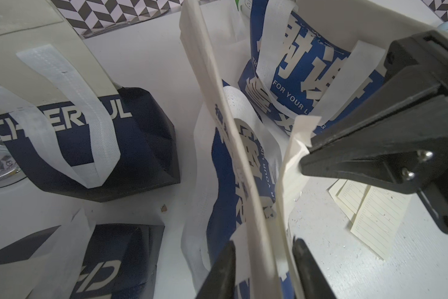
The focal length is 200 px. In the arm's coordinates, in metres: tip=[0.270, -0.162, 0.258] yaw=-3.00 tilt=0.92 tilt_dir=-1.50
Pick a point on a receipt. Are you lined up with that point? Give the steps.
Receipt: pixel (379, 216)
Spot straight below the gripper: (255, 245)
Gap right in the picture ≈ 0.230 m
Gap up in the picture ≈ 0.030 m
Picture right, in the arm's axes = (cos(yaw), sin(yaw)) = (cos(-3.00), sin(-3.00)) = (-0.990, -0.141)
Picture up, in the arm's axes = (-sin(yaw), cos(yaw)) = (0.141, -0.990)
Move = gap right * picture right + gap up * picture up = 0.230 * (-0.990, -0.141) + 0.030 * (0.141, -0.990) = (-0.223, -0.062) m
Goal = tip + move = (0.270, -0.162) + (-0.223, -0.062) = (0.047, -0.224) m
Distance to move = sqrt((-0.223)^2 + (-0.062)^2) = 0.231 m
Lined up (within 0.02 m)? 0.231 >= 0.02, so no
